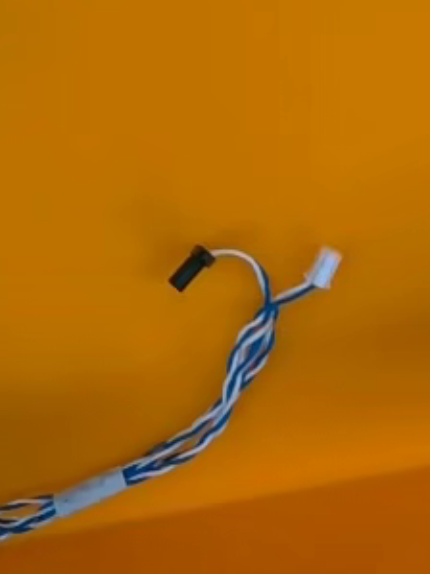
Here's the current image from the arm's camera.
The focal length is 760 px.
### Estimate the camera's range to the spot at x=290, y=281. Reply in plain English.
The distance between the lens and the spot at x=290, y=281 is 175 millimetres.

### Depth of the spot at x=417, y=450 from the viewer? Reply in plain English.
The camera is separated from the spot at x=417, y=450 by 201 millimetres.

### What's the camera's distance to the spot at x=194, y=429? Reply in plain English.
Seen from the camera, the spot at x=194, y=429 lies at a depth of 192 millimetres.

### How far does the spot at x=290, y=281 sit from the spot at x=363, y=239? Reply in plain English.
The spot at x=363, y=239 and the spot at x=290, y=281 are 19 millimetres apart.

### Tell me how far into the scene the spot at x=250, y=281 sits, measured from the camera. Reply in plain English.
The spot at x=250, y=281 has a depth from the camera of 175 millimetres.

